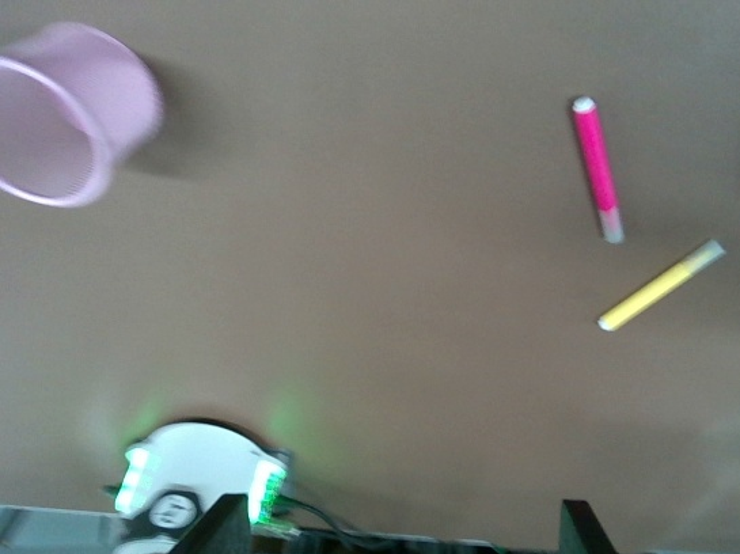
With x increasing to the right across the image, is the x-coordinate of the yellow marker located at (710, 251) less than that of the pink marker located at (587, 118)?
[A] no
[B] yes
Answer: [A] no
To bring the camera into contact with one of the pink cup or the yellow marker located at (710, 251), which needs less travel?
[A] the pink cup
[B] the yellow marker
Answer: [A] the pink cup
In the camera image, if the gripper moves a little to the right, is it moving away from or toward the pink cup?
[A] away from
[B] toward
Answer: [A] away from
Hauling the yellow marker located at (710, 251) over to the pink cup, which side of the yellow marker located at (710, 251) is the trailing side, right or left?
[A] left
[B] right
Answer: [B] right
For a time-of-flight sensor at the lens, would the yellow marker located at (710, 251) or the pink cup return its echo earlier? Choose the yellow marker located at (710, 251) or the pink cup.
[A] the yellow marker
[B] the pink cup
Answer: [B] the pink cup
